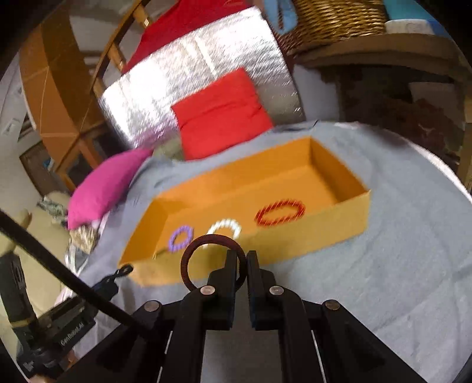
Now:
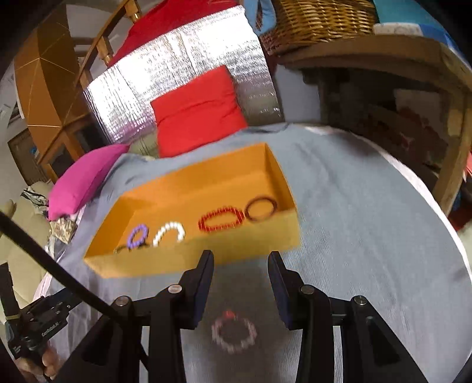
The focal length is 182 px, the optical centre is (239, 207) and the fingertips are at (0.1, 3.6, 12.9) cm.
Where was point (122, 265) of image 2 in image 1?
[165, 270]
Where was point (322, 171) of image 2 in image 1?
[366, 161]
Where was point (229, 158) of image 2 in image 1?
[272, 153]
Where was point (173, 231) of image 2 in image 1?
[227, 229]
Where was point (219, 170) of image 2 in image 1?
[262, 166]
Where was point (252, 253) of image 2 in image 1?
[322, 243]
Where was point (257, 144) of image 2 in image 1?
[301, 138]
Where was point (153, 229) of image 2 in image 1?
[200, 229]
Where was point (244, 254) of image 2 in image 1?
[314, 245]
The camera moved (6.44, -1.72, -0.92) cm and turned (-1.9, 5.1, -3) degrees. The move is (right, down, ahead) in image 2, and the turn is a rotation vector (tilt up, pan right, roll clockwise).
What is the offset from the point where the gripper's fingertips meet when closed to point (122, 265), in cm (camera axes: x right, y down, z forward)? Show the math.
Match in image 1: (165, 270)
Lens distortion: too large to triangulate
Depth by eye ≈ 22.6 cm
Right of the camera ≈ -17.9 cm
Down from the camera ≈ 8.9 cm
From the fingertips = (right, down, depth) − fingertips = (-17.9, 8.9, 22.6) − (0.1, 3.6, 12.9) = (-18.0, 5.3, 9.7) cm
Is that point where the fingertips would close? no
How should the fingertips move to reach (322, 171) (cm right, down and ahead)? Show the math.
Match in image 1: (366, 161)
Lens distortion: too large to triangulate
Depth by eye ≈ 28.7 cm
Right of the camera ≈ 14.5 cm
Down from the camera ≈ -6.2 cm
From the fingertips = (right, down, depth) − fingertips = (14.5, -6.2, 28.7) − (0.1, 3.6, 12.9) = (14.4, -9.8, 15.8) cm
Is that point where the fingertips would close? no
